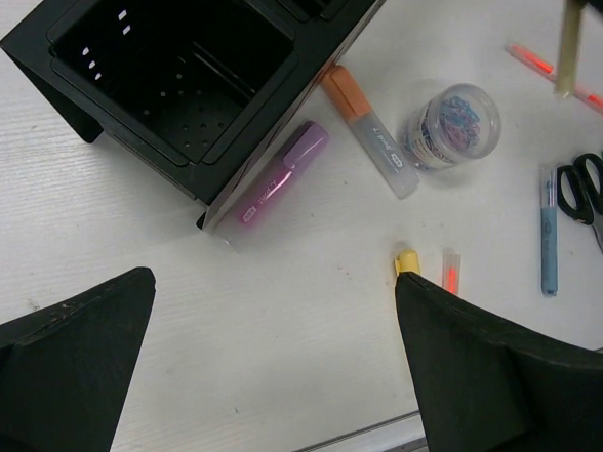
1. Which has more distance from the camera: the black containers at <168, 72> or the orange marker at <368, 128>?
orange marker
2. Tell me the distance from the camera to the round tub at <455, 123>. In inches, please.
11.8
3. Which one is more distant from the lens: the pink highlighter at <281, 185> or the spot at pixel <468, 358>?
pink highlighter at <281, 185>
